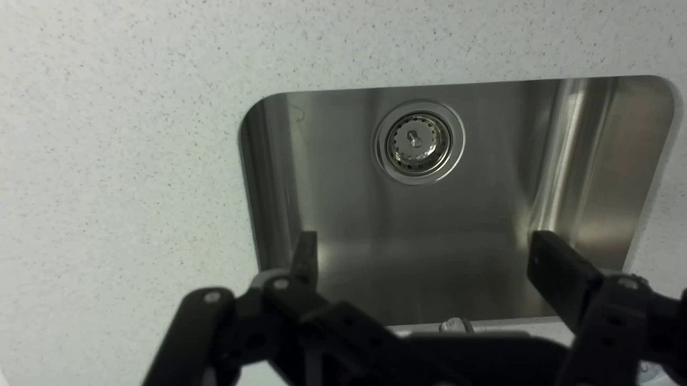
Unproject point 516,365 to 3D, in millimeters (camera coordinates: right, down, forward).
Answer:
(38, 38, 86)

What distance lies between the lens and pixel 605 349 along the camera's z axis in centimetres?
8.2

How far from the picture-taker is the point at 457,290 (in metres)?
0.540

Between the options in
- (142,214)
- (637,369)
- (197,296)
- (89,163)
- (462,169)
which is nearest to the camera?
(637,369)

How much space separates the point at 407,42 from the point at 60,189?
322 mm

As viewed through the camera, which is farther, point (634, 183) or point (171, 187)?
point (634, 183)

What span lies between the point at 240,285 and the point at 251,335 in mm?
301

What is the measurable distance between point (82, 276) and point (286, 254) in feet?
0.760

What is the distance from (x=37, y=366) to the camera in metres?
0.438

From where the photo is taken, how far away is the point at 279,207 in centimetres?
50.8

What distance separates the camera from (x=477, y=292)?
1.736ft

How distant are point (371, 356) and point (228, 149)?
285 millimetres

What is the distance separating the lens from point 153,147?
33.3 centimetres

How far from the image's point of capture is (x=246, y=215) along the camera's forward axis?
0.364 m

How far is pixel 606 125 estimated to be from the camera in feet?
1.379

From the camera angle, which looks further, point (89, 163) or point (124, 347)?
point (124, 347)

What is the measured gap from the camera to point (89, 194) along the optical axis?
1.147 feet

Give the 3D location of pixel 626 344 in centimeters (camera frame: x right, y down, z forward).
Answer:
(6.0, 3.2, 8.4)

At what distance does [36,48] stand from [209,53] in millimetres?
127

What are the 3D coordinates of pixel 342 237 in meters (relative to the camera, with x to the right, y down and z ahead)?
(-0.003, 0.062, 0.558)

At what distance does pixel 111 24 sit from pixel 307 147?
0.252 meters

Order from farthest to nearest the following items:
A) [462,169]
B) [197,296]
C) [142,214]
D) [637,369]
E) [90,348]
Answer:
[462,169], [90,348], [142,214], [197,296], [637,369]

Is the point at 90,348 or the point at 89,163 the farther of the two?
the point at 90,348
